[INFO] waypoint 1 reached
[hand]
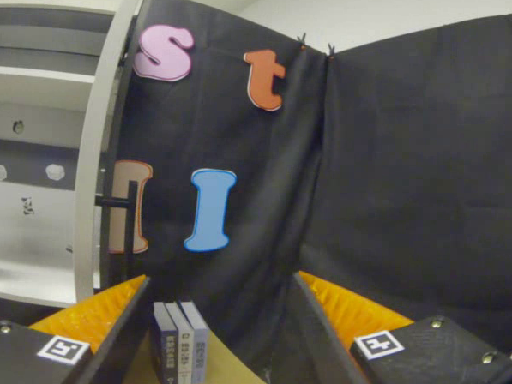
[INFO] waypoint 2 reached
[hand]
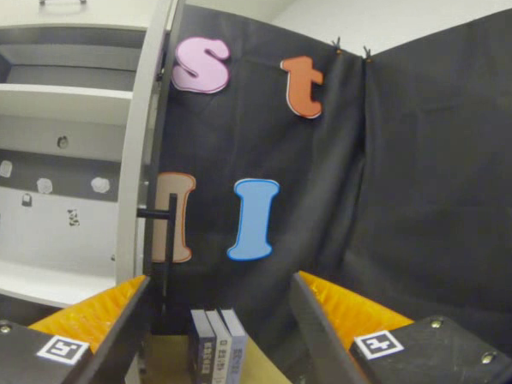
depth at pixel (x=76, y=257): 64 cm
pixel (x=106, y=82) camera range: 61 cm
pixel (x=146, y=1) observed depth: 39 cm
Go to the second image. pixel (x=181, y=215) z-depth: 80 cm
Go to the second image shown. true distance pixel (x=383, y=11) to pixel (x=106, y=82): 123 cm
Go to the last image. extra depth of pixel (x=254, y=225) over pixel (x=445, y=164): 23 cm
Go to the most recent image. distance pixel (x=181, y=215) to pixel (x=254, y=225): 24 cm
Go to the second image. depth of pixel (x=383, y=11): 91 cm
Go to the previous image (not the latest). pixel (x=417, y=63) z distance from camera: 67 cm
